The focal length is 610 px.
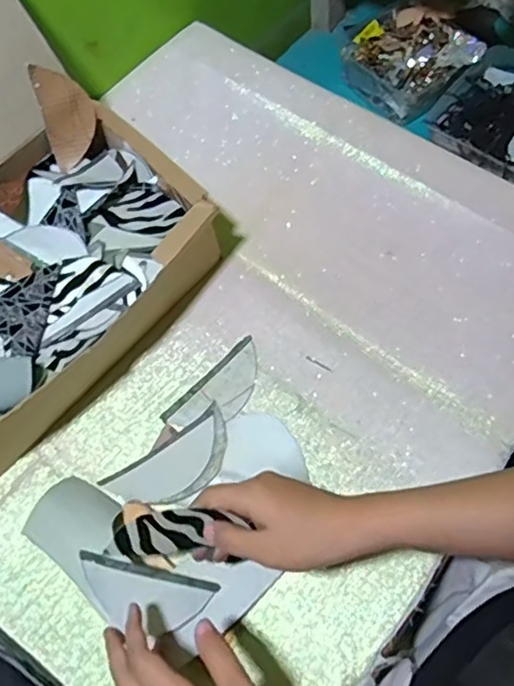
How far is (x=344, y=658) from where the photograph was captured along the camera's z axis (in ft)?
1.663

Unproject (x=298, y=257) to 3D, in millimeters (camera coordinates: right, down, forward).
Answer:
(43, -92, 638)

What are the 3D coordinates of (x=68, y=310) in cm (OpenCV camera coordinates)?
(-17.5, -3.3, 57.3)

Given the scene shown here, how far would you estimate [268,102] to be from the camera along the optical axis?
695mm

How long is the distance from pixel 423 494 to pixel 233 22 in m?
0.707

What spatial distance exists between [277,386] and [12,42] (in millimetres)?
404

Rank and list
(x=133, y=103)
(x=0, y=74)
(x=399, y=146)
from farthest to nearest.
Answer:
1. (x=133, y=103)
2. (x=399, y=146)
3. (x=0, y=74)

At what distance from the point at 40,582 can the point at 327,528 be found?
0.264 metres

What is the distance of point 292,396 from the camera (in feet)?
1.925

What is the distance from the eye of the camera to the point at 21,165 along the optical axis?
58.9 centimetres

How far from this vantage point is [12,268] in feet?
1.883

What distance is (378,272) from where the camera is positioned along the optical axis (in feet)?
2.037

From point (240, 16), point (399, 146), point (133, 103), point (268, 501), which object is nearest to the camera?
point (268, 501)

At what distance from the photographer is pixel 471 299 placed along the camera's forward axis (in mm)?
596

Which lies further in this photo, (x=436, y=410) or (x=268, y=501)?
(x=436, y=410)

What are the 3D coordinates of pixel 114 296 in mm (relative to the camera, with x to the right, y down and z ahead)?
(-132, -45, 568)

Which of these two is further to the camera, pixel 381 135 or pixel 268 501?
pixel 381 135

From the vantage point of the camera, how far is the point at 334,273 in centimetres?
62.9

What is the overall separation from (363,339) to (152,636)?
30.5cm

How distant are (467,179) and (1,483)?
1.814 ft

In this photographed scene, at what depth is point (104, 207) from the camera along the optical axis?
59.8cm

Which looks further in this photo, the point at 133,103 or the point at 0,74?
the point at 133,103

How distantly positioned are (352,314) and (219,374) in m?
0.144
